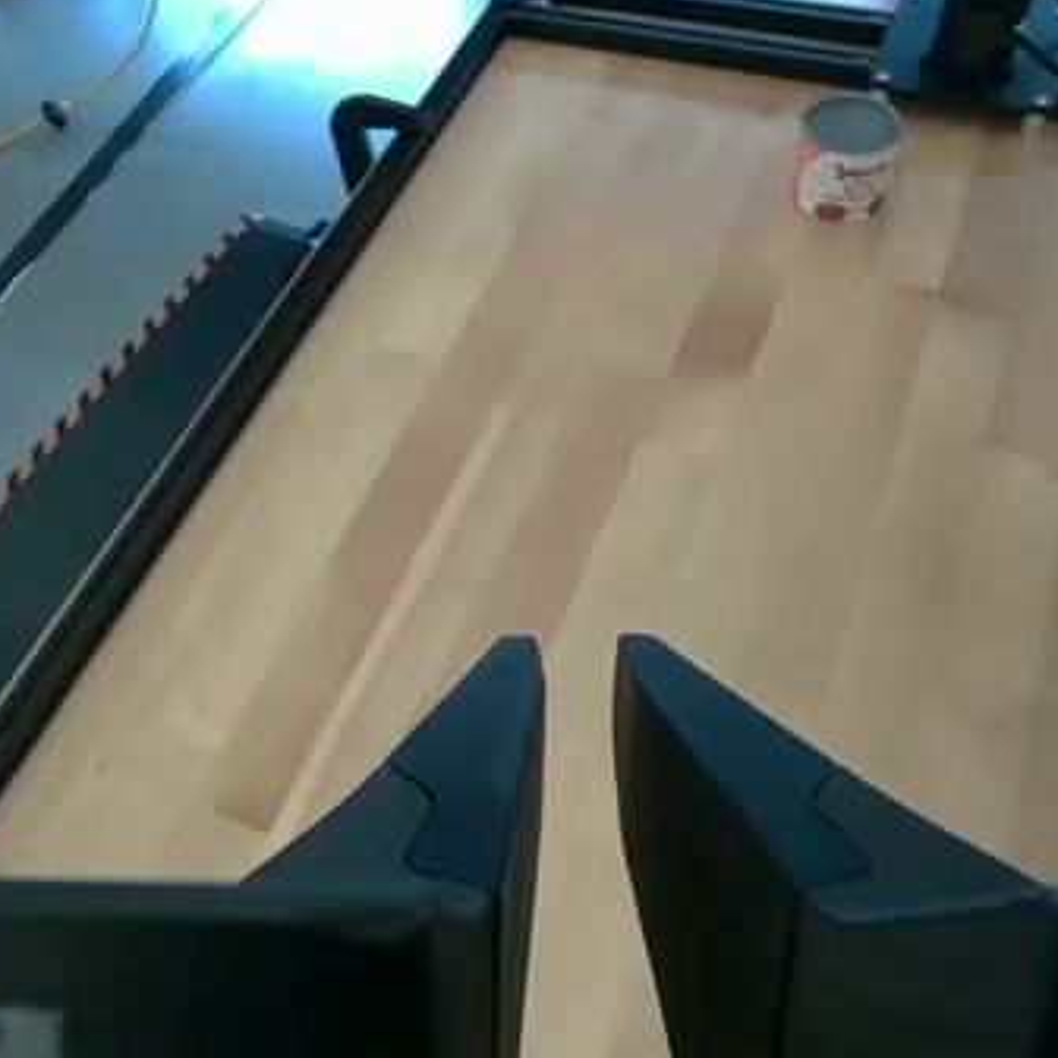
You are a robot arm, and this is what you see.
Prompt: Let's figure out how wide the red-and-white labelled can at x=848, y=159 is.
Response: 0.061 metres

